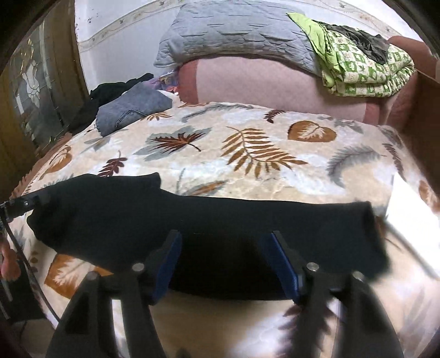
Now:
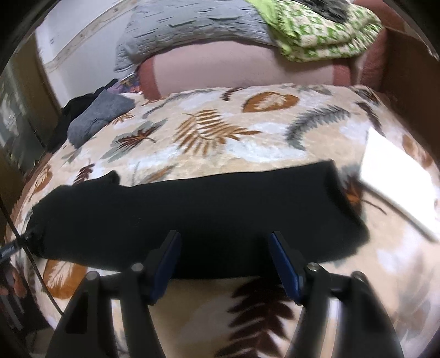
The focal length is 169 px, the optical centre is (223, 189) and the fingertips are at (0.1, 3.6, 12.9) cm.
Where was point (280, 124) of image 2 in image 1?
[322, 158]
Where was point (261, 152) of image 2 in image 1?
[309, 184]
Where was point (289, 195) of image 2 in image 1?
[336, 229]
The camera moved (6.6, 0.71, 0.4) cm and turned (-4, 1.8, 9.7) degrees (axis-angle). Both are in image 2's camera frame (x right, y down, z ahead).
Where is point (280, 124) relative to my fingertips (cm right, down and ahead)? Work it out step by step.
Same point in image 1: (322, 158)
Lens distortion: too large to triangulate
Depth by eye ≈ 28.2 cm
Right of the camera ≈ 10.3 cm
Down from the camera ≈ -11.7 cm
From the fingertips = (right, down, depth) - fingertips = (10.3, -11.7, 28.2) - (0.1, 3.6, 12.9) = (10.2, -15.3, 15.3) cm
Is that point where the fingertips would close? no
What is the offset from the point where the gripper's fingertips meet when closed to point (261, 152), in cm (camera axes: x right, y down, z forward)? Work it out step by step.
Same point in image 1: (309, 184)
Lens distortion: too large to triangulate
Depth by eye ≈ 23.8 cm
Right of the camera ≈ 5.5 cm
Down from the camera ≈ -5.3 cm
From the fingertips = (right, down, depth) - fingertips = (5.5, -5.3, 23.8) - (0.1, 3.6, 12.9) = (5.4, -8.9, 10.9) cm
Is that point where the fingertips would close? no
